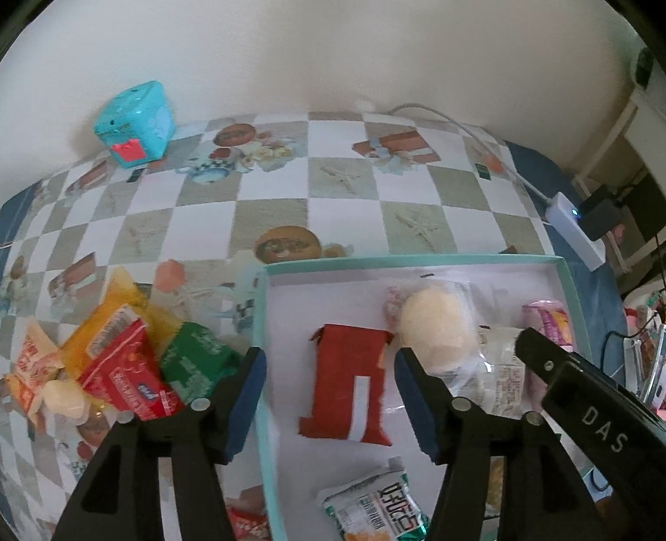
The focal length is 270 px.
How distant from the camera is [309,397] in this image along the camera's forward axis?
0.16 m

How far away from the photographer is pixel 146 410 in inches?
4.40

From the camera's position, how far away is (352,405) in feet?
0.45

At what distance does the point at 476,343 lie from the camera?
0.494ft

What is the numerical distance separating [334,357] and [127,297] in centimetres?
14.8

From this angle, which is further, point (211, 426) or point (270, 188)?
point (270, 188)

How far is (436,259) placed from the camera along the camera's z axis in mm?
188

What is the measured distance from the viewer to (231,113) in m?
0.29

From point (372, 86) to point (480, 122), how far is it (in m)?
0.18

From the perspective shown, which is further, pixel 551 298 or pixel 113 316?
pixel 551 298

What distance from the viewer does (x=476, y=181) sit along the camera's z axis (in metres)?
0.27

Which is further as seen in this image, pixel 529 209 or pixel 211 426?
pixel 529 209

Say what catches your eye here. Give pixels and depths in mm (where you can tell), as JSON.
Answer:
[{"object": "red packet", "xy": [351, 390], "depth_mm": 142}, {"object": "shallow teal-rimmed white box", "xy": [417, 259], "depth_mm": 187}, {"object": "green-white packet", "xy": [373, 516]}, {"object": "turquoise cube toy", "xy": [134, 123], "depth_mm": 192}]

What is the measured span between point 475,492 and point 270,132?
33.5 cm

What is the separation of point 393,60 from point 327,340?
32.1cm

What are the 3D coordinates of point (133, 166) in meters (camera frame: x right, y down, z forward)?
(-0.255, -0.139, 0.254)

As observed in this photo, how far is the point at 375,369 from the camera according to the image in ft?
0.49

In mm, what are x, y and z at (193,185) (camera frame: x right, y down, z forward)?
(-142, -89, 238)
